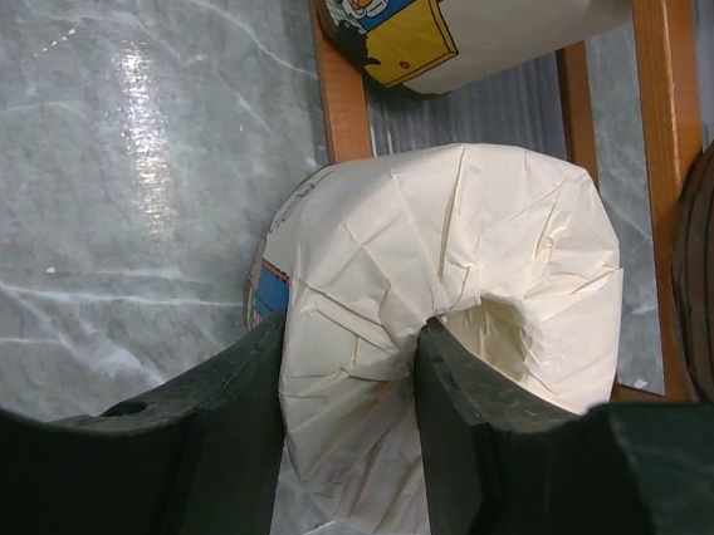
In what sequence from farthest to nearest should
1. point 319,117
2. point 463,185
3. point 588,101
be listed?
point 588,101 → point 319,117 → point 463,185

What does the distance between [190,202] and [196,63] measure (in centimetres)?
6.6

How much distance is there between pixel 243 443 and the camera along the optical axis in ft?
0.286

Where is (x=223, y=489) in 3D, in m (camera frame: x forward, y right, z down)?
(0.077, -0.021, 0.034)

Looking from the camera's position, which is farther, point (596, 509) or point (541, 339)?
point (541, 339)

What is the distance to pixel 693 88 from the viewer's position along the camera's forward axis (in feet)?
0.462

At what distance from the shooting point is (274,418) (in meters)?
0.112

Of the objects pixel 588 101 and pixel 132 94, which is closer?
pixel 132 94

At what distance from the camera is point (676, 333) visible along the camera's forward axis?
13.8 centimetres

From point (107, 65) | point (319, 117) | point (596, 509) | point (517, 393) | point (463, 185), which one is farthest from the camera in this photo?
point (319, 117)

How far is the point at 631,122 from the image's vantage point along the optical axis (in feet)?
1.210

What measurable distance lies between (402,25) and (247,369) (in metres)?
0.159

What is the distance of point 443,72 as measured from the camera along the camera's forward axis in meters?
0.218

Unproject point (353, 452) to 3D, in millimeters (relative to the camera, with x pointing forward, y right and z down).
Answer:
(128, -1, 48)

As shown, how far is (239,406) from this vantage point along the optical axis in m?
0.085

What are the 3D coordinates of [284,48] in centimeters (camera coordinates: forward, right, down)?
(24.9, -3.7, -11.2)

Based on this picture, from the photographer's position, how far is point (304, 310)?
0.383 ft

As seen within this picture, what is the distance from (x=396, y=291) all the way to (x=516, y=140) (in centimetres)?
23.5

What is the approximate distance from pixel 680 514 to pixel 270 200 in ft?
0.766

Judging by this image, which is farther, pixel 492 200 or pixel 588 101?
pixel 588 101

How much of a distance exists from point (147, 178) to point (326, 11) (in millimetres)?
110

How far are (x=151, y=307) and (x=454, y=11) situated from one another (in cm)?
17.7

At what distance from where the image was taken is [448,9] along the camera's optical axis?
0.177 metres
